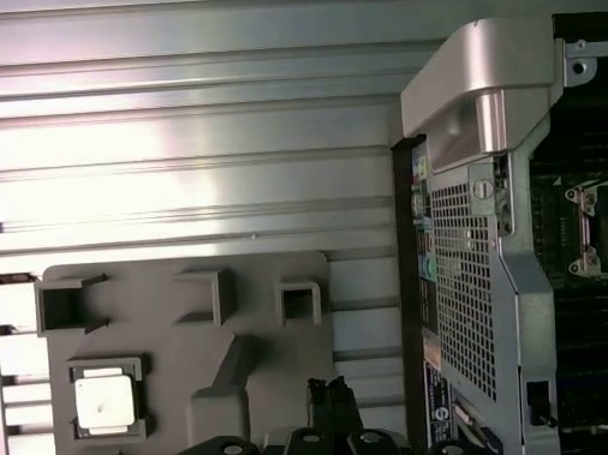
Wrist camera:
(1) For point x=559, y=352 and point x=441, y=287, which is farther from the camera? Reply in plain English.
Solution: Farther: point x=559, y=352
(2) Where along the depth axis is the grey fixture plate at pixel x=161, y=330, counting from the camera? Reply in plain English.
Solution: I'd say 361 mm.
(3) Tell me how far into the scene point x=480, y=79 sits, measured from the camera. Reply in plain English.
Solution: Somewhere near 207 mm.
